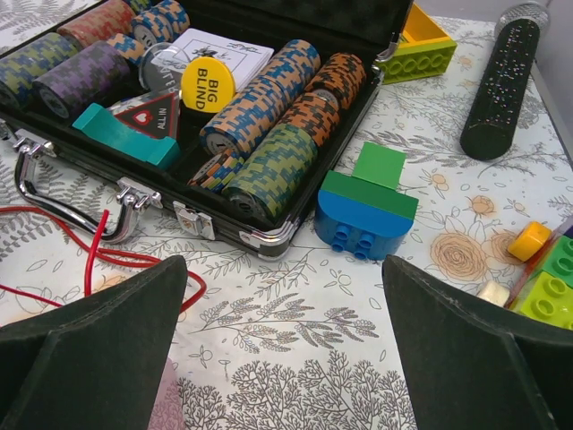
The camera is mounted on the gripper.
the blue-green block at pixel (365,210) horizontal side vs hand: right
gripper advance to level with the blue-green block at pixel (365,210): 3 inches
